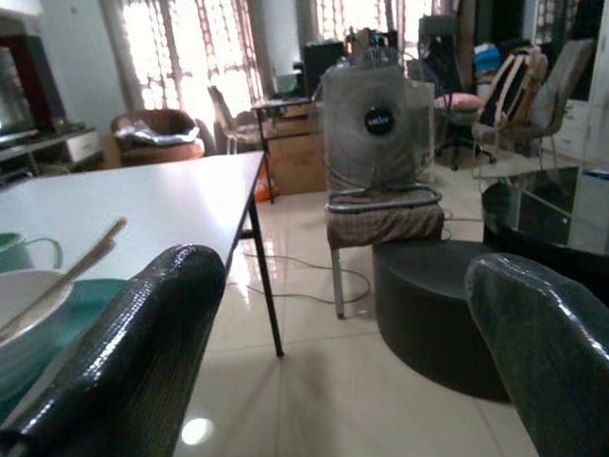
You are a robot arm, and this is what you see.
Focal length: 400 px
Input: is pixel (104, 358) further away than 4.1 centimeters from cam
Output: yes
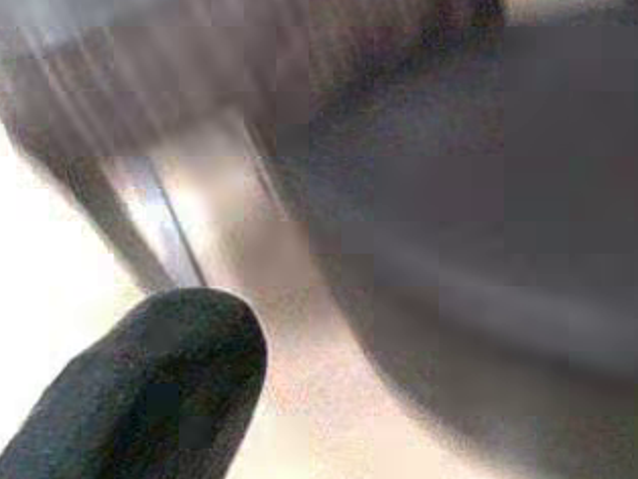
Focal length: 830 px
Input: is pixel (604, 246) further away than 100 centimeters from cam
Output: no
